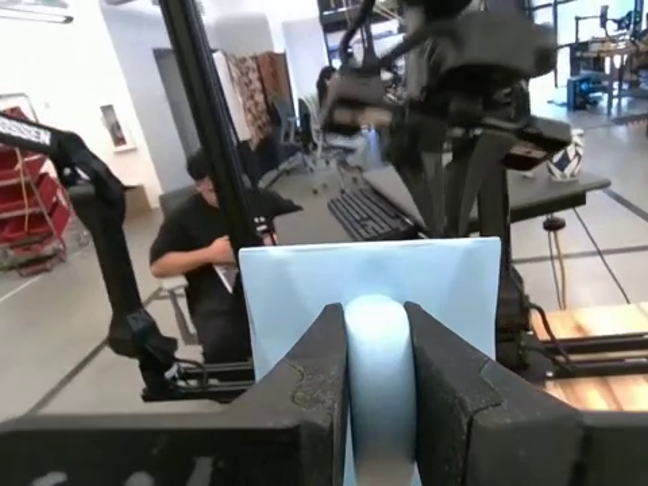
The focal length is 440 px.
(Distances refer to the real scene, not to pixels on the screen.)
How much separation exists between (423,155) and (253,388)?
0.273 metres

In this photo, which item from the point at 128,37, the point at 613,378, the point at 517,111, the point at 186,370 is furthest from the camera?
the point at 128,37

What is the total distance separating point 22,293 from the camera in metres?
4.014

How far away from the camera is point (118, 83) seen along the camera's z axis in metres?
5.225

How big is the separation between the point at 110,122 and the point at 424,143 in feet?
19.012

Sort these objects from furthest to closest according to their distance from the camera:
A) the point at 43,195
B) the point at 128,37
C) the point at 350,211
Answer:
the point at 128,37 > the point at 43,195 > the point at 350,211

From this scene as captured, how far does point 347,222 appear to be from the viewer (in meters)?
1.251

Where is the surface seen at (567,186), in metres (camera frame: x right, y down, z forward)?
(0.552, -0.127, 0.972)

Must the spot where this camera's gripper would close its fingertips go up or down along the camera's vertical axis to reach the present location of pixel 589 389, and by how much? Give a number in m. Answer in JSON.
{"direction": "down", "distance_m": 0.188}

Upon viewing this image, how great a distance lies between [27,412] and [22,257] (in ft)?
9.395

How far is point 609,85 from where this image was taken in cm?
495.8

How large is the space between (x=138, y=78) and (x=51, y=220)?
78.64 inches

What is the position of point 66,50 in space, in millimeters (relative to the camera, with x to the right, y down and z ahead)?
(-2881, -2159, 4945)

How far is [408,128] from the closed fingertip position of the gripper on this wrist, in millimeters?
230

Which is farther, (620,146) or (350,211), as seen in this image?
(620,146)

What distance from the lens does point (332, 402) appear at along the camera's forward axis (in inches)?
2.40

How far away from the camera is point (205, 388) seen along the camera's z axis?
2.569ft

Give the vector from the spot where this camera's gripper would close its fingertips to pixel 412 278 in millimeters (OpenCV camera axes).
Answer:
(11, -10, 10)

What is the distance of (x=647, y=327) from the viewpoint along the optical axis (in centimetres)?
68.0

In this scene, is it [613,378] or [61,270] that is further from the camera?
[61,270]

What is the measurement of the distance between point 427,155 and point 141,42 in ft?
19.428

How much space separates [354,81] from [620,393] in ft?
1.913

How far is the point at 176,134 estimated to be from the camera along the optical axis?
18.656ft

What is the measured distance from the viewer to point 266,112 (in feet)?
18.820

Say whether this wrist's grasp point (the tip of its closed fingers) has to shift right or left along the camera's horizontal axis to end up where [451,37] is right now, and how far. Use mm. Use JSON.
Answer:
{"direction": "right", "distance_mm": 70}

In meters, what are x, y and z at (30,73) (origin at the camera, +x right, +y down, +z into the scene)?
(-3.197, -1.848, 4.810)

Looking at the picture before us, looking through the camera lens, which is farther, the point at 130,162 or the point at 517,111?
the point at 130,162
